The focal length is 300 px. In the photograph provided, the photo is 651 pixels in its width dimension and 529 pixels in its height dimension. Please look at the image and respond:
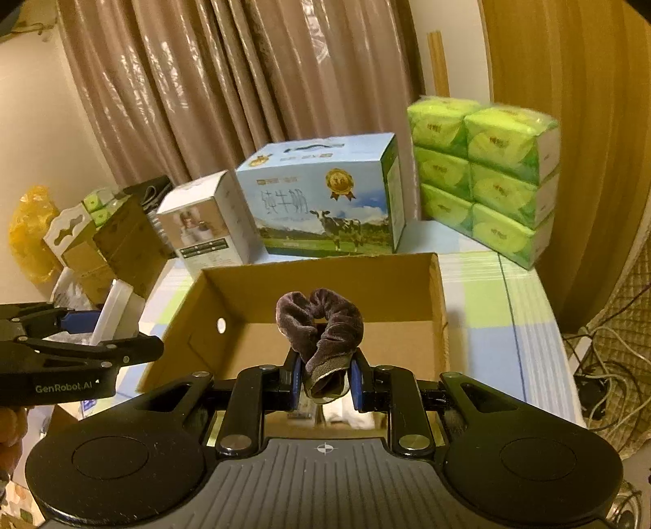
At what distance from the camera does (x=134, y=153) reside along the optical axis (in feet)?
4.77

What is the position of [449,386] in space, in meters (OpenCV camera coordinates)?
(0.037, 0.031, 0.081)

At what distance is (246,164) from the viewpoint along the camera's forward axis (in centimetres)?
52.2

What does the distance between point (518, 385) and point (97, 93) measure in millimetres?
2202

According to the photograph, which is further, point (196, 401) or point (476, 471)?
point (196, 401)

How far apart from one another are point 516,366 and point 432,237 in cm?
30.6

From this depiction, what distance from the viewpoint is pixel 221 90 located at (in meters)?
1.17

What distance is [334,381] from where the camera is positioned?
4.70 inches

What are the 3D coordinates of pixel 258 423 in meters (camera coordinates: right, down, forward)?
(-0.016, 0.033, 0.065)

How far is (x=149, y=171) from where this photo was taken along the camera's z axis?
1.53 meters

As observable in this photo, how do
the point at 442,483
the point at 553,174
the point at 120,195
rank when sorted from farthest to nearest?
the point at 120,195 → the point at 553,174 → the point at 442,483

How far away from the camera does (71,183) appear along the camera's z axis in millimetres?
1320

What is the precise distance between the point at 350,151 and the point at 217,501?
18.86 inches

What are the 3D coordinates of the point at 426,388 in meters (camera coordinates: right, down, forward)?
(0.032, 0.034, 0.088)

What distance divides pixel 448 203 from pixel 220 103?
120.3 cm

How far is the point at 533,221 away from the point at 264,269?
1.333ft

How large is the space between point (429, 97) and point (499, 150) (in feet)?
0.60

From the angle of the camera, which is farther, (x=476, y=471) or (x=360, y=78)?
(x=360, y=78)

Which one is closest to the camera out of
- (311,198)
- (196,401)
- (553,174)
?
(196,401)

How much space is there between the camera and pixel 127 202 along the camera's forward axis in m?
1.13

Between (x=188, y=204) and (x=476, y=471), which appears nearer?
(x=476, y=471)

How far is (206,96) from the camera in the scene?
1.16 metres

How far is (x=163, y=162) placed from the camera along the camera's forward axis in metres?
1.39
